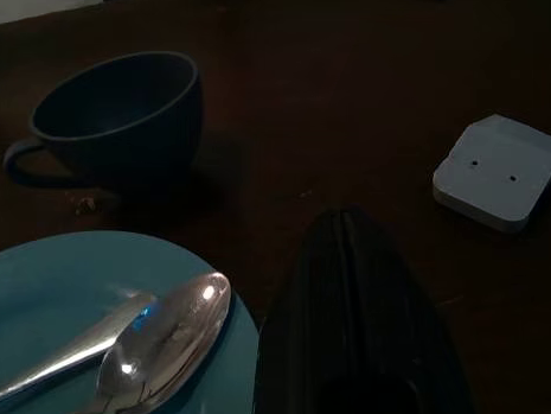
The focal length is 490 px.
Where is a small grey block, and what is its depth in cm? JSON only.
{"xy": [503, 172], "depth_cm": 23.4}
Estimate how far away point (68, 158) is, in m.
0.247
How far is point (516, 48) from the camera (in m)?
0.350
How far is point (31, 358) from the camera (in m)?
0.211
